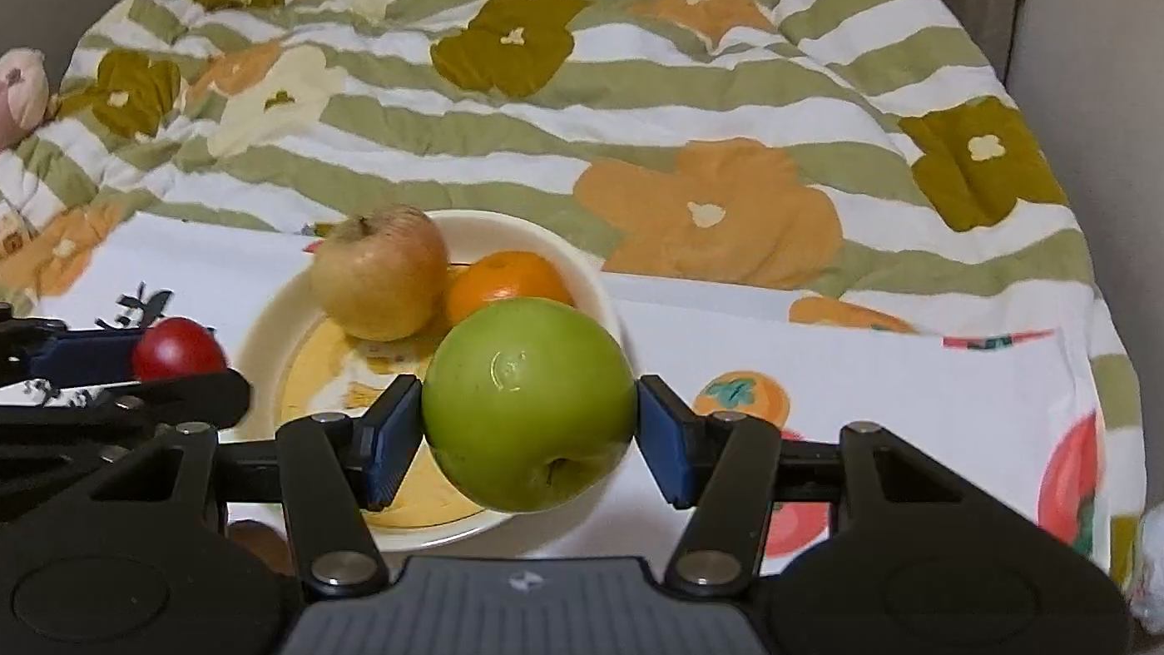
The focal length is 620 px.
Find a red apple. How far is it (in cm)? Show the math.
Position in the image: (381, 267)
Edges: (315, 297), (448, 255)
Size in the image = sqrt((448 - 315)**2 + (297 - 255)**2) = 139 px
Physical size ~ 7.2 cm
Depth = focal length * physical size / size in the image = 620 * 7.2 / 139 = 32.1 cm
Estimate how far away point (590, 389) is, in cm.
12.1
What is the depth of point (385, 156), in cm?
81.9
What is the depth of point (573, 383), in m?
0.121
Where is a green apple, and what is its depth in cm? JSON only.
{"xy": [529, 399], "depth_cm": 11.9}
